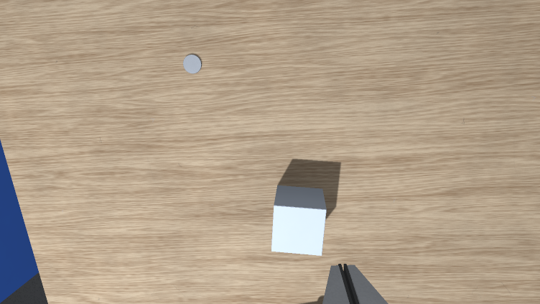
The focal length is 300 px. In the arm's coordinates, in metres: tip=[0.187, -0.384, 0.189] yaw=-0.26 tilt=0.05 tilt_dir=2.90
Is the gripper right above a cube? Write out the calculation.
Cube: pixel (299, 220)
Where the gripper would land: (315, 145)
Gap right in the picture: about -0.019 m
Gap up in the picture: about -0.059 m
Picture right, in the arm's axes = (cos(yaw), sin(yaw)) = (cos(-0.26), sin(-0.26)) = (0.966, -0.257)
Picture up, in the arm's axes = (-sin(yaw), cos(yaw)) = (0.257, 0.966)
Move = gap right * picture right + gap up * picture up = -0.019 * (0.966, -0.257) + (-0.059) * (0.257, 0.966) = (-0.034, -0.052) m
Goal = tip + move = (0.187, -0.384) + (-0.034, -0.052) = (0.153, -0.436) m
Length of the move = sqrt((-0.034)^2 + (-0.052)^2) = 0.062 m
Lined up (within 0.02 m)? 0.062 >= 0.02, so no
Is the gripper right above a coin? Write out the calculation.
Coin: pixel (192, 64)
Where the gripper would land: (315, 145)
Gap right in the picture: about -0.122 m
Gap up in the picture: about 0.089 m
Picture right, in the arm's axes = (cos(yaw), sin(yaw)) = (cos(-0.26), sin(-0.26)) = (0.966, -0.257)
Picture up, in the arm's axes = (-sin(yaw), cos(yaw)) = (0.257, 0.966)
Move = gap right * picture right + gap up * picture up = -0.122 * (0.966, -0.257) + 0.089 * (0.257, 0.966) = (-0.095, 0.117) m
Goal = tip + move = (0.187, -0.384) + (-0.095, 0.117) = (0.092, -0.267) m
Length of the move = sqrt((-0.095)^2 + 0.117^2) = 0.151 m
Lined up (within 0.02 m)? 0.151 >= 0.02, so no
